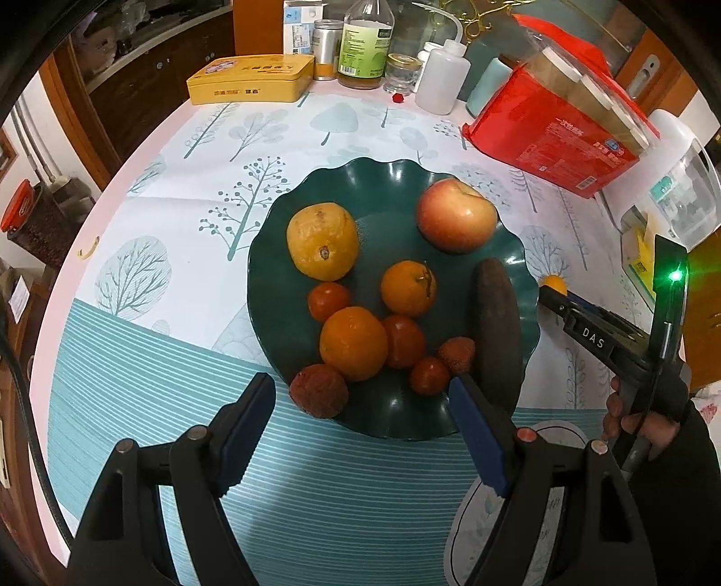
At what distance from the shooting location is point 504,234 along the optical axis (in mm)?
240

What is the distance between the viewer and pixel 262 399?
100mm

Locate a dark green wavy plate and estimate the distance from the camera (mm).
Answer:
[373,189], 244 mm

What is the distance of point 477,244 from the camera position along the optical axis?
8.28 inches

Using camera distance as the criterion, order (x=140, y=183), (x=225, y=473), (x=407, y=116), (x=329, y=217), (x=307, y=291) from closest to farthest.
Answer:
(x=225, y=473) → (x=329, y=217) → (x=307, y=291) → (x=140, y=183) → (x=407, y=116)

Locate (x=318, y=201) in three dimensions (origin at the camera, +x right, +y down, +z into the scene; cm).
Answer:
(-3.5, -9.1, 22.7)

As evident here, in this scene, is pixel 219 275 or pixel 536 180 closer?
pixel 219 275

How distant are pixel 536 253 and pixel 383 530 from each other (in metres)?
0.319

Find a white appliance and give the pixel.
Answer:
[685,198]

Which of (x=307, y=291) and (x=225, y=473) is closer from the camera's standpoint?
(x=225, y=473)

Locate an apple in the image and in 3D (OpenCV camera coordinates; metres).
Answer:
(455, 214), at (0.073, -0.069, 0.193)

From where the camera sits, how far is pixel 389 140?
298mm

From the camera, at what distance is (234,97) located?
29.1 cm

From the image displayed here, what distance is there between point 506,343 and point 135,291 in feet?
0.982

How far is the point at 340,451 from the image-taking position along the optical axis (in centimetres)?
17.6

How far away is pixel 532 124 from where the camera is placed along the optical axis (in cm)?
24.1

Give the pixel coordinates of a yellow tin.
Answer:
(250, 78)

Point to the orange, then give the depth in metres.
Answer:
(554, 283), 0.231 metres

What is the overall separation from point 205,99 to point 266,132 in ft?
0.532

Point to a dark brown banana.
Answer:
(498, 333)

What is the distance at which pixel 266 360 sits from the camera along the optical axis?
0.624ft

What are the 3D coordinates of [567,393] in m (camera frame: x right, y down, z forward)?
(0.215, 0.091, 0.216)

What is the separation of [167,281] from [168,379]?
85 mm
